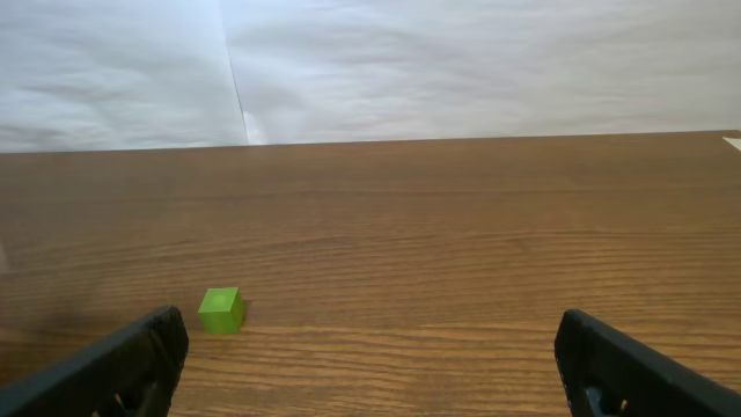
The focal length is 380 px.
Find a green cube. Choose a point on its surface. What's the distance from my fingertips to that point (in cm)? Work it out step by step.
Where the fingertips would meet: at (370, 329), depth ≈ 9.9 cm
Green cube: at (222, 306), depth ≈ 30.9 cm
Forward = object depth - fingertip depth = 30.9 - 9.9 = 21.0 cm
Right of the fingertips ≈ -12.0 cm
Down from the fingertips ≈ 4.6 cm
Distance = √(forward² + right² + down²) = √(21.0² + (-12.0)² + 4.6²) = 24.6 cm
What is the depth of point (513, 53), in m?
0.556
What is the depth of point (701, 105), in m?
0.589
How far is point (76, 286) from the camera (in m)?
0.374
